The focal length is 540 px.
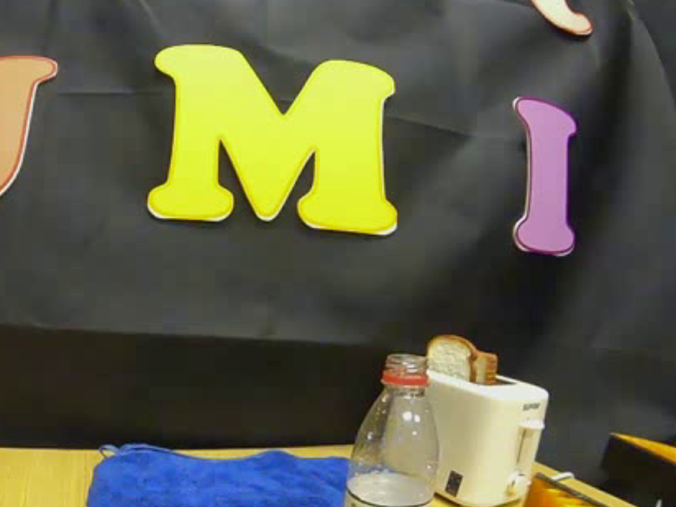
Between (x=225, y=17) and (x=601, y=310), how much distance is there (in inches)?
31.36

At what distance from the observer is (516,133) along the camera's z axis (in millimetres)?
825

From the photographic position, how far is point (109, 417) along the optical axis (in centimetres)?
56.8

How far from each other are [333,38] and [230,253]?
41.9 centimetres

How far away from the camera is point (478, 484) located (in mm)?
515

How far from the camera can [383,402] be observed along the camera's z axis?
30.1 cm

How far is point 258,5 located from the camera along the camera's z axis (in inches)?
28.53

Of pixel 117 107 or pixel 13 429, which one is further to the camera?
pixel 117 107

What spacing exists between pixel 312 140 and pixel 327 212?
115mm

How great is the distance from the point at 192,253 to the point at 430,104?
453mm

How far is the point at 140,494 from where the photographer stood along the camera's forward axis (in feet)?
1.332

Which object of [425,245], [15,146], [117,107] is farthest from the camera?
[425,245]

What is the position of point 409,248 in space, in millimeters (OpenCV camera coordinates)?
(101, -11, 736)

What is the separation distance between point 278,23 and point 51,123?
1.215 feet

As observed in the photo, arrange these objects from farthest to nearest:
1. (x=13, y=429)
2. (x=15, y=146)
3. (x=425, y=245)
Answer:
(x=425, y=245) > (x=15, y=146) > (x=13, y=429)

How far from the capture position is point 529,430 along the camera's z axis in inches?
20.96

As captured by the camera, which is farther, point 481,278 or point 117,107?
point 481,278

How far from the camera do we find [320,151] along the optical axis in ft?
2.333

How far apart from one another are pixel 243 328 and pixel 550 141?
0.632m

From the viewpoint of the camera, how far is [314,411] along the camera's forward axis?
0.676 metres

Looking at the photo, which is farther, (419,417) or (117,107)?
(117,107)

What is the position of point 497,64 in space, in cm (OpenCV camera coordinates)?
(30.8, -38.4, 85.5)

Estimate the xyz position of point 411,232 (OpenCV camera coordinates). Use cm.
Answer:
(10.4, -3.6, 74.1)
